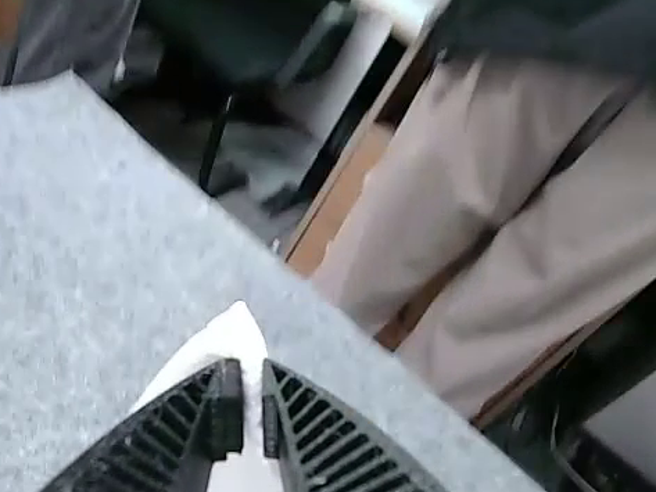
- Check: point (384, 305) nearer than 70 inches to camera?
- Yep
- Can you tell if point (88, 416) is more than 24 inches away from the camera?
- Nope
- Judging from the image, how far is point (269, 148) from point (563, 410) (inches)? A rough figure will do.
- 39 inches
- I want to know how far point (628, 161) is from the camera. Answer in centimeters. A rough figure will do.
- 56 centimeters
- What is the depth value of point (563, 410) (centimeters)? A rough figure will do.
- 145 centimeters
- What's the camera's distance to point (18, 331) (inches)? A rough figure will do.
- 14 inches
